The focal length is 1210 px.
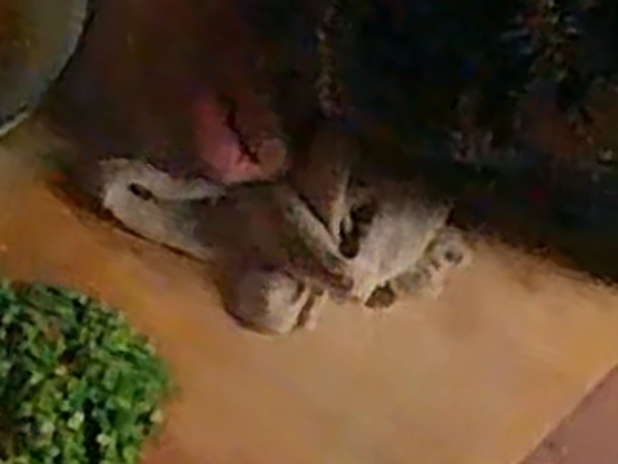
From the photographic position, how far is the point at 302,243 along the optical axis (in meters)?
0.559

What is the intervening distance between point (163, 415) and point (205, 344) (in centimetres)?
4.4

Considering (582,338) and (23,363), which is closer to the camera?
(23,363)

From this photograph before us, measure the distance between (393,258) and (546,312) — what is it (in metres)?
0.085

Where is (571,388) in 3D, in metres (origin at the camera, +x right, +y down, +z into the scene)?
(0.115, 0.071, 0.584)

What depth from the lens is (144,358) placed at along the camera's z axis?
54.2 centimetres

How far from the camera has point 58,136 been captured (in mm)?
574

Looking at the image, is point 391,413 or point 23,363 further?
point 391,413

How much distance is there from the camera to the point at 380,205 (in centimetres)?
56.7

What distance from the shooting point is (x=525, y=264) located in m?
0.613

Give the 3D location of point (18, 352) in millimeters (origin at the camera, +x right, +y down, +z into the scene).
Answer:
(-124, 52, 508)

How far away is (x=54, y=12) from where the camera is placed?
1.875ft

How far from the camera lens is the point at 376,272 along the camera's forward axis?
0.559 metres

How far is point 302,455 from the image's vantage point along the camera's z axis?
0.553 m

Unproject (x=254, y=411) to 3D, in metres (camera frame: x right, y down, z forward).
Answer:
(-0.025, 0.082, 0.558)

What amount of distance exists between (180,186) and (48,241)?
0.068 m

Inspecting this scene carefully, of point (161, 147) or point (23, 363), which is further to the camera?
point (161, 147)

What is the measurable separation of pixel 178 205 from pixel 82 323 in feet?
0.259

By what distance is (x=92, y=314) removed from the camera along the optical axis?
537mm

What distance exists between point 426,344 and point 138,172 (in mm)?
157
